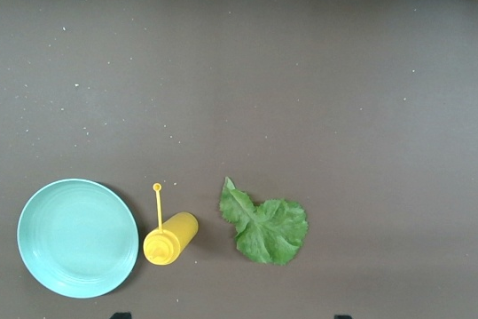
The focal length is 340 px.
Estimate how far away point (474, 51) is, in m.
0.545
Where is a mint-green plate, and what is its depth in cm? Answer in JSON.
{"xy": [77, 231], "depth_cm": 57.2}
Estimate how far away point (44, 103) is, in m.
0.555
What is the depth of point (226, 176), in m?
0.568
